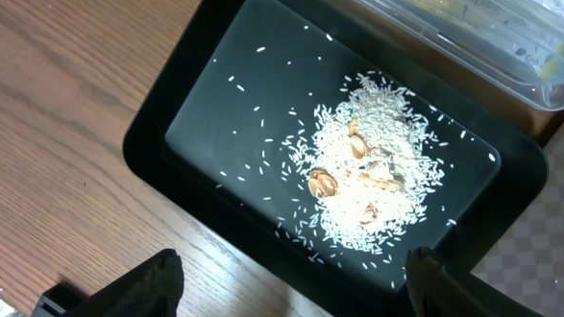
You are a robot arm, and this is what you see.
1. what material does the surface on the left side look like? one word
wood
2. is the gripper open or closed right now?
it's open
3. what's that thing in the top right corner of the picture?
a clear plastic container
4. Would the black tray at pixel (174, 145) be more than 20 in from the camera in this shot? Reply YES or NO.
NO
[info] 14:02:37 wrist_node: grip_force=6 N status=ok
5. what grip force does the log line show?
6 N
